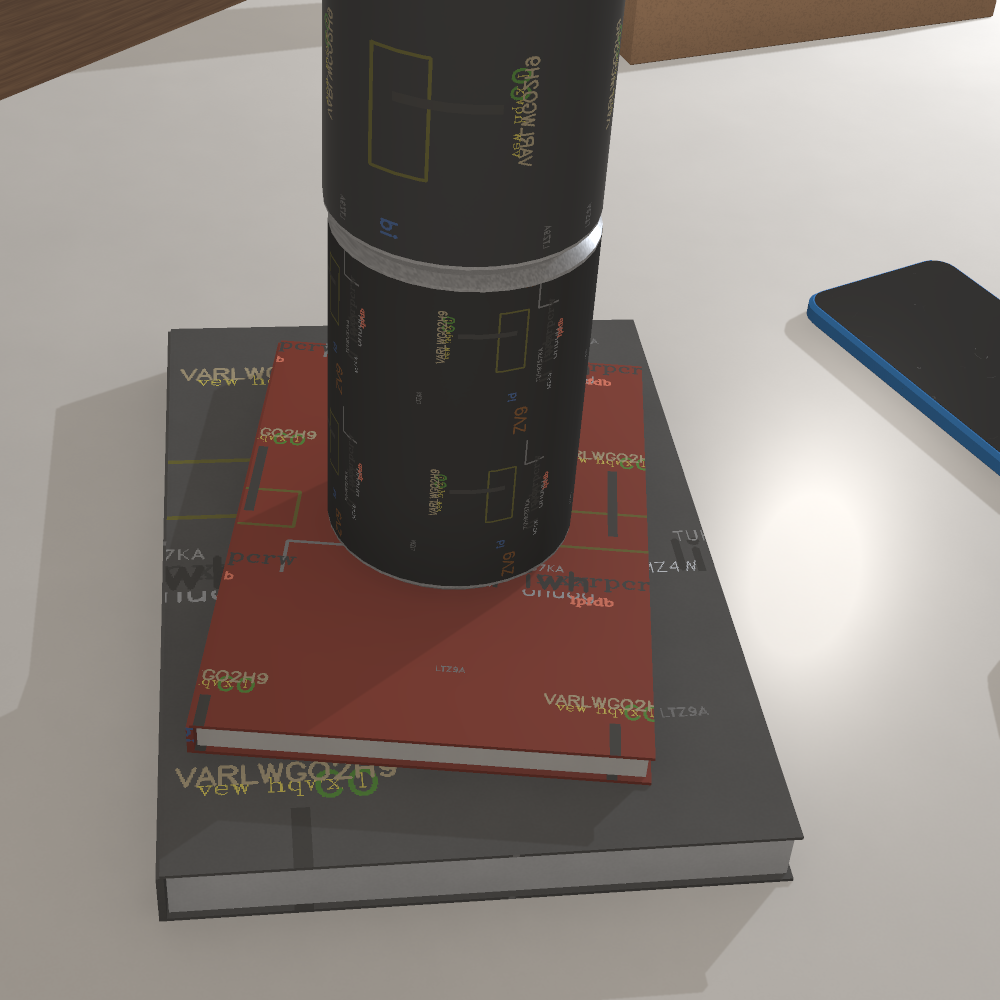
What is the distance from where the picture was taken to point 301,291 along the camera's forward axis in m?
0.702

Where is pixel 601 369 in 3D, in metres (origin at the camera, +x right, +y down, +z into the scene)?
(0.035, -0.045, 0.623)

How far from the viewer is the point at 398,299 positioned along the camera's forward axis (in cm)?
46.7

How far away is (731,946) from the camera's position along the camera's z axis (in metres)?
0.472

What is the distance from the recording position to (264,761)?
0.489m

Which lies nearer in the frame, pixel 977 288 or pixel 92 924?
pixel 92 924

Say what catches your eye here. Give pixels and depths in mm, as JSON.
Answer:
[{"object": "book", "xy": [426, 652], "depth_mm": 510}]

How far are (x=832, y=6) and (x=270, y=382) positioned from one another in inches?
16.90

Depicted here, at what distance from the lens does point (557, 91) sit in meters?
0.429

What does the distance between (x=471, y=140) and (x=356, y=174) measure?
0.034 meters

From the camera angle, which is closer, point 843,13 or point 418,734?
point 418,734

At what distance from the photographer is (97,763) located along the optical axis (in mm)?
508

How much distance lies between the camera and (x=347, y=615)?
1.704 ft

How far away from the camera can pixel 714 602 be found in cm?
54.9

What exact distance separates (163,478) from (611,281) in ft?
0.685

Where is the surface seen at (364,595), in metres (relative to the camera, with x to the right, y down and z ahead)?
(-0.039, 0.028, 0.526)

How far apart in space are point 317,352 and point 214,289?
0.097 m

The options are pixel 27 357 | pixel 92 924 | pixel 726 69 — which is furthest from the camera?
pixel 726 69
